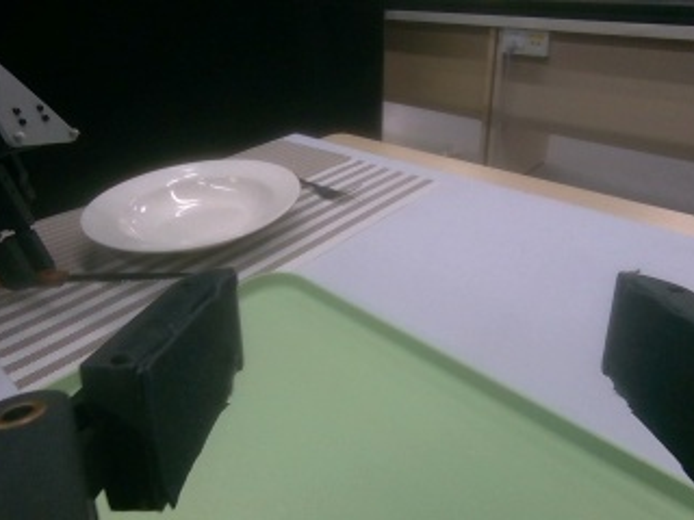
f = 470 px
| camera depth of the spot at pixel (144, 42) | 64.7 cm |
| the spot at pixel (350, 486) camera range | 24.6 cm |
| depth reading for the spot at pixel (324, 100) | 90.4 cm |
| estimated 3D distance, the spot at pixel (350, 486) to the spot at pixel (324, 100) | 78.3 cm |
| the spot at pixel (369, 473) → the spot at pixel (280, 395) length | 8.0 cm |
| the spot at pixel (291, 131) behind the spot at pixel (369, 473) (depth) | 60.3 cm |
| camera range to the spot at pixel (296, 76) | 84.2 cm |
